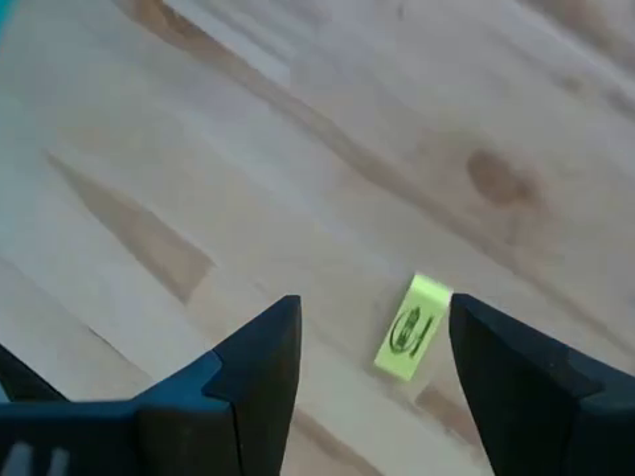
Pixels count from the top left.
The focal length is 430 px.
How far is the point at <221, 308> from where the picture was taken? Roughly is fine. roughly 23 cm
Which is at a greater distance from the camera, the yellow-green eraser at <412, 328> or the point at <168, 303>? the point at <168, 303>
Is the point at <56, 319> nearer than 50 cm to the camera or not? (yes/no) yes
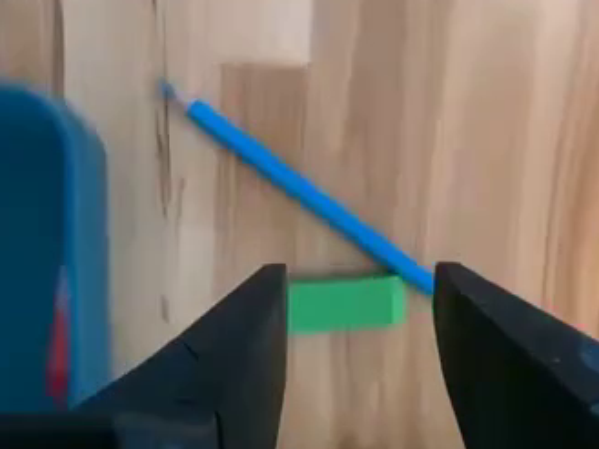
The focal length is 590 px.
How far is the green eraser at <346, 302> from where the picture was taken? Roughly is fine. roughly 23 cm
Which is at a greater distance from the camera, the point at <233, 351> or the blue pen at <301, 195>? the blue pen at <301, 195>
Is the point at <419, 255> nearer than 33 cm to the camera or not? (yes/no) yes
